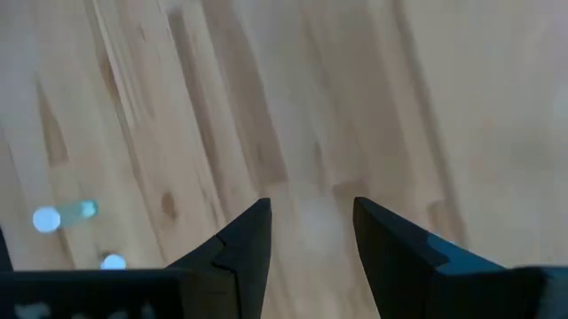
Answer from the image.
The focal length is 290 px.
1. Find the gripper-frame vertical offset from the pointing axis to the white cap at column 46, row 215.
Down: 10.8 centimeters.
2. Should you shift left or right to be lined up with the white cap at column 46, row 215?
Left.
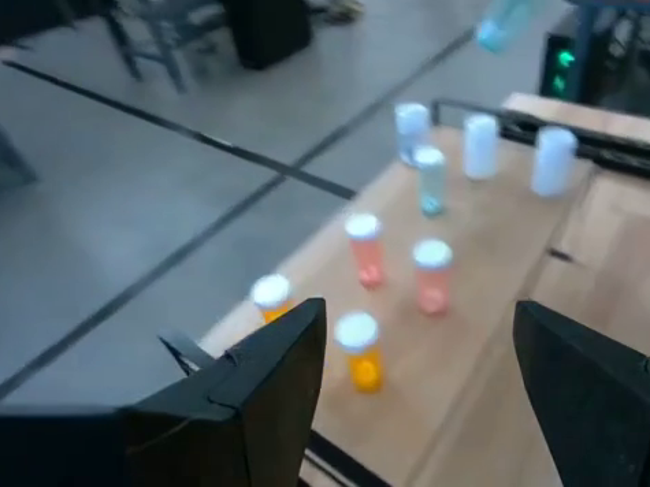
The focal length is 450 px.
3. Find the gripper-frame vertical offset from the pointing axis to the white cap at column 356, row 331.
Down: 9.0 centimeters.
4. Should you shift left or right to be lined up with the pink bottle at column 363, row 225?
Left.
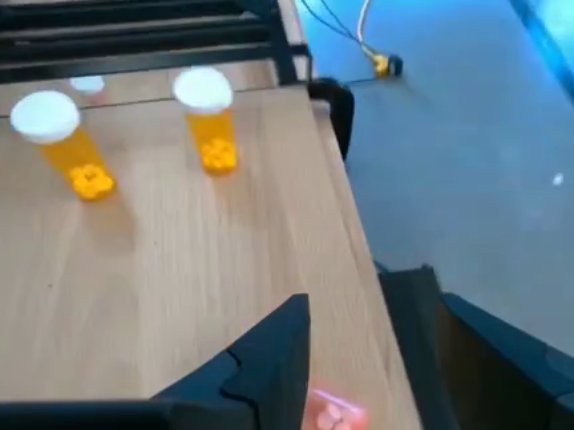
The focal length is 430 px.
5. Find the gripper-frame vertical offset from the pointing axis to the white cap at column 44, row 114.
Up: 4.0 centimeters.
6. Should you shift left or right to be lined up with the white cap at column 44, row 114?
Left.
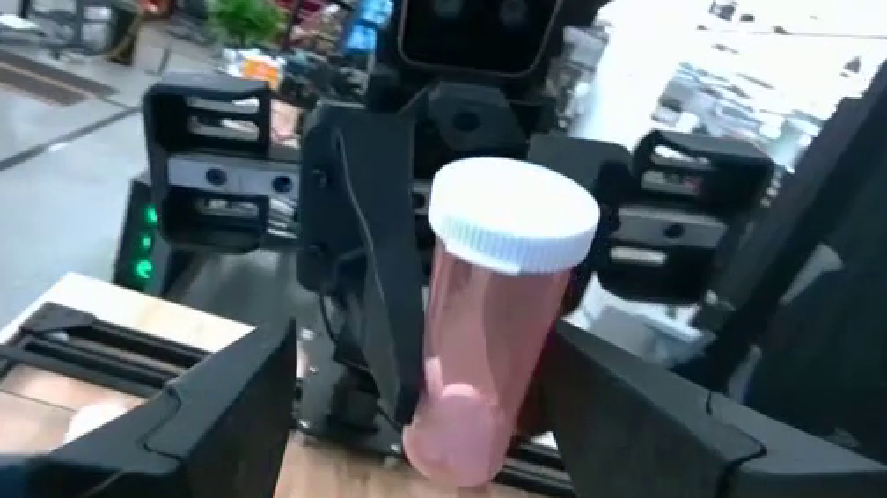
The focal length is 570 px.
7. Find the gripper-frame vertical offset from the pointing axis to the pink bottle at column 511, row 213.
Up: 3.0 centimeters.
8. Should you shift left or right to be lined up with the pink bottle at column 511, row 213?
Right.
